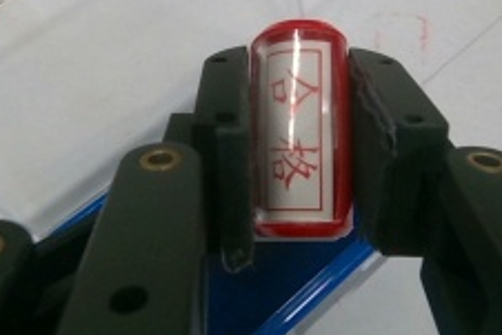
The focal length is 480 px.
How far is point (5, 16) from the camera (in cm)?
23.3
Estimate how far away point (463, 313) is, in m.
0.072
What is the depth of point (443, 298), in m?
0.078
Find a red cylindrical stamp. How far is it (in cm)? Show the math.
Pixel: (298, 49)
Opposite edges: (298, 20), (303, 238)
Size in pixels = √((303 - 298)² + (238 - 20)²) = 218 px
Actual size ≈ 4.7 cm
Depth = focal length · actual size / size in pixels = 480 · 4.7 / 218 = 10.3 cm
